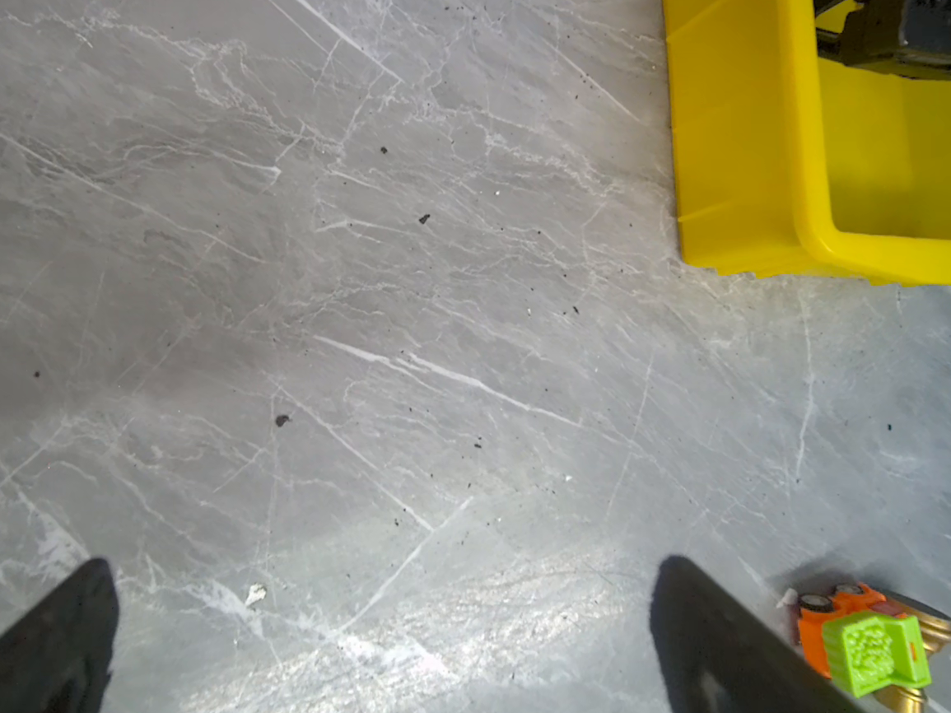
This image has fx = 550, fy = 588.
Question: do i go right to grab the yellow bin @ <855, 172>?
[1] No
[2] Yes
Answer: [2] Yes

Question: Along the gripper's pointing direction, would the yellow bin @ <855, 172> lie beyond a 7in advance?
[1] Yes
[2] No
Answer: [1] Yes

